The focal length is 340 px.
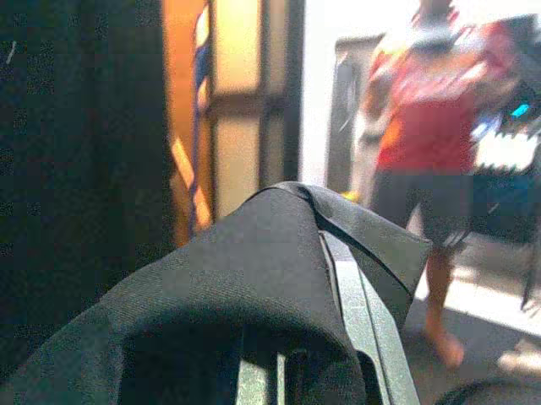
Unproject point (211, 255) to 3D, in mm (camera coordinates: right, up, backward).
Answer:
(-13, -13, -75)

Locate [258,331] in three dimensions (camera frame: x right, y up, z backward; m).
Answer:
(-0.002, -0.025, -0.063)

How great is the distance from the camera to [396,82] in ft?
3.893

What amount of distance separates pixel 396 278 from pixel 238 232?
0.060m

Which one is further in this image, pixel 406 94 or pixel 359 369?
pixel 406 94

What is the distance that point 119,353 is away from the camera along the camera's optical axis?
0.205 feet

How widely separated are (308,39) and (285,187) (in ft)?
3.756

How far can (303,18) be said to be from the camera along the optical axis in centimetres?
108.7

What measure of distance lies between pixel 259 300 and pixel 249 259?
0.012m

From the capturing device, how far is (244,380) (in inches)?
2.38

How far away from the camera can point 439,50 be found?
3.631 ft

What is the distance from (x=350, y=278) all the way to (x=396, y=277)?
0.041 metres

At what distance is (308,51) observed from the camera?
3.762 feet

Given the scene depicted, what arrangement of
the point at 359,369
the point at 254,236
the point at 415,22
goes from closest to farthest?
1. the point at 359,369
2. the point at 254,236
3. the point at 415,22

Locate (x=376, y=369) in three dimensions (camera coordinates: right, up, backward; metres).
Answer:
(0.020, -0.033, -0.065)

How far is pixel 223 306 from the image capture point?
0.063 metres

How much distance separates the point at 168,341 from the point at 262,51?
1120 millimetres

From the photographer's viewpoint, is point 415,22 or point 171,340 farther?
point 415,22

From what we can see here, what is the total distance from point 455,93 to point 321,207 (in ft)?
3.934

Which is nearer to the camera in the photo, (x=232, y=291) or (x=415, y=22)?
(x=232, y=291)

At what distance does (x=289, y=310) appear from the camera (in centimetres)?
6.3

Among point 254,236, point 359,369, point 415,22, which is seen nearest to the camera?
point 359,369

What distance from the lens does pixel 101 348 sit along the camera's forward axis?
0.064 m
